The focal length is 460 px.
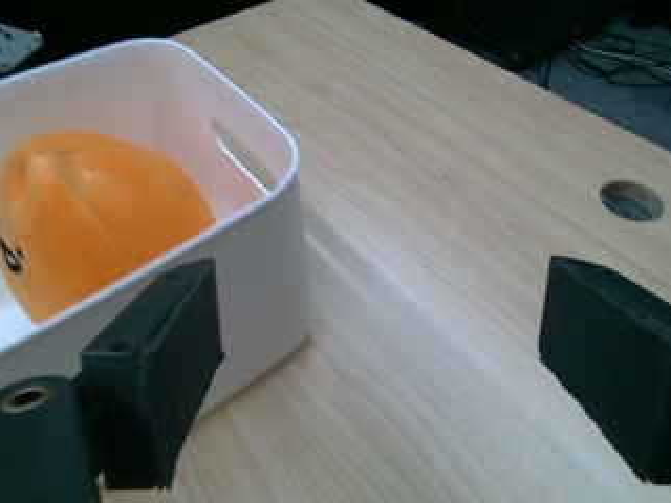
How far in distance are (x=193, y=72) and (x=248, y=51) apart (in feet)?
1.065

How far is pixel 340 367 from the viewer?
299mm

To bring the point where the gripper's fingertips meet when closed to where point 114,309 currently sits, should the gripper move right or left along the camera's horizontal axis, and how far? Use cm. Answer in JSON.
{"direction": "left", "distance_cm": 9.1}

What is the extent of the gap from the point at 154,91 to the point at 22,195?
12.5cm

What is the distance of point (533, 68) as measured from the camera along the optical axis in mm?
1710

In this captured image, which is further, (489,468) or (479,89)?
(479,89)

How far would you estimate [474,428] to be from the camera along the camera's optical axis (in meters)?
0.271

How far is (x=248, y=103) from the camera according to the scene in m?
0.235

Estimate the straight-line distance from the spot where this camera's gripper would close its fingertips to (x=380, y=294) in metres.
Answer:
0.224

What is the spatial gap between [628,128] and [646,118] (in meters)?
0.097

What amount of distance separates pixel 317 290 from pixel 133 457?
0.901ft

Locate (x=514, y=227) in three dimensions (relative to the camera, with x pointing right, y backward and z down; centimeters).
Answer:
(14.6, -36.8, -2.0)

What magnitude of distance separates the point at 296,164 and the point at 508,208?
0.246 meters

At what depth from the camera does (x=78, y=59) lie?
27.0 centimetres

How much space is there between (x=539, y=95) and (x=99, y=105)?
0.424 meters

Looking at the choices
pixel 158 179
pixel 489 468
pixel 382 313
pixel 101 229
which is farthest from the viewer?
pixel 382 313

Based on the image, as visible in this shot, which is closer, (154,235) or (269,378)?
(154,235)

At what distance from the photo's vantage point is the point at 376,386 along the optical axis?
29.0 centimetres

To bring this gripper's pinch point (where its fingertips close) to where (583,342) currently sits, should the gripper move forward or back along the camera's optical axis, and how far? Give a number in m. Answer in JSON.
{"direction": "back", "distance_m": 0.030}

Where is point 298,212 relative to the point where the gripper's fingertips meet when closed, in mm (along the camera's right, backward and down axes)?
(-27, -101, -24)

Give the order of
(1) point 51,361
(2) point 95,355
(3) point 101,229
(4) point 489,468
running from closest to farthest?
(2) point 95,355
(1) point 51,361
(3) point 101,229
(4) point 489,468

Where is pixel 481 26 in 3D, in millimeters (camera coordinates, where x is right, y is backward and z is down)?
(524, -1618, -809)

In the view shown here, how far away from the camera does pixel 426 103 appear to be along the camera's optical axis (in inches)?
19.00

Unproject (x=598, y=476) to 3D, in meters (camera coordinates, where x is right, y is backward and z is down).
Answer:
(0.147, -0.250, 0.126)

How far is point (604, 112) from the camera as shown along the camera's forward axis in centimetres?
154.4

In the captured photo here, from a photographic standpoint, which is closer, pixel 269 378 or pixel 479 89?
pixel 269 378

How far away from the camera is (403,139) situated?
44.5 cm
